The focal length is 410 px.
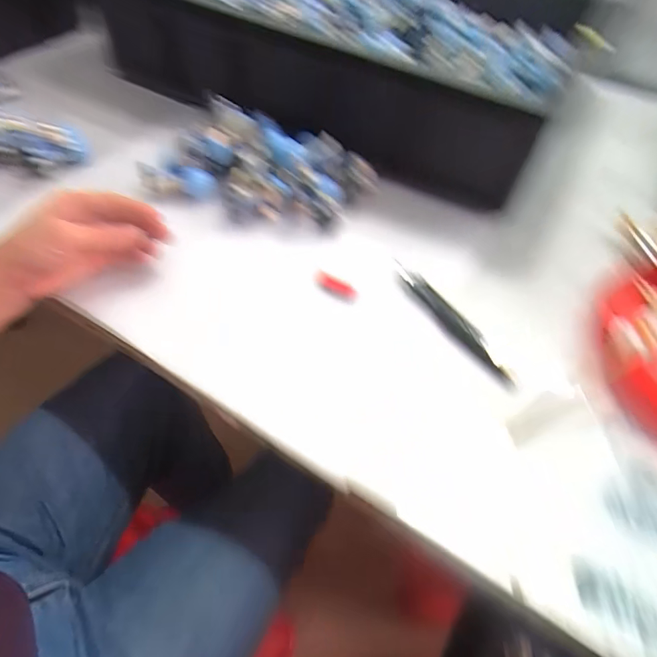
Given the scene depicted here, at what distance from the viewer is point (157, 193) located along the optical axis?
42.6 cm

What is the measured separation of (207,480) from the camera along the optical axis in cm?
53.8

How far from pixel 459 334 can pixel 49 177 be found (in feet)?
1.490

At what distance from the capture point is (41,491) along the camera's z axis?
0.432 m

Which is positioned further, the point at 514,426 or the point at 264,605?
the point at 264,605

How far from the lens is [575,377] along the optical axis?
317 mm

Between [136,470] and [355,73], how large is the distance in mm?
541

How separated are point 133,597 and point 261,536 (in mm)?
123

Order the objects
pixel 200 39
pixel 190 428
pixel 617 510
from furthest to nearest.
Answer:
1. pixel 190 428
2. pixel 200 39
3. pixel 617 510

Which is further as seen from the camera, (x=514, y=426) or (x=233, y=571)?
(x=233, y=571)

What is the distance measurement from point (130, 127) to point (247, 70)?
177 millimetres

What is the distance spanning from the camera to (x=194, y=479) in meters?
0.539

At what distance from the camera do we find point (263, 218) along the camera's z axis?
421mm

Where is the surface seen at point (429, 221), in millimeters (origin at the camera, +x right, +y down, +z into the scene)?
(105, -112, 431)

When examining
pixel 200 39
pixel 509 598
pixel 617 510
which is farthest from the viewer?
pixel 200 39

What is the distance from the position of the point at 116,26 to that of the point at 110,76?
0.074m

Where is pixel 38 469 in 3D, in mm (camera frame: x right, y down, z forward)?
(-313, 152, 445)

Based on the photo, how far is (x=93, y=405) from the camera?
1.739 feet

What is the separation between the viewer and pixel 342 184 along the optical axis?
1.425 feet

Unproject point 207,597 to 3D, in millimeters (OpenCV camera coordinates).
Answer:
(-111, 245, 377)

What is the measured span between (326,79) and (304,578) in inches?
40.16

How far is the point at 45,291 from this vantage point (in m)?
0.334

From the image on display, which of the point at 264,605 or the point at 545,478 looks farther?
the point at 264,605
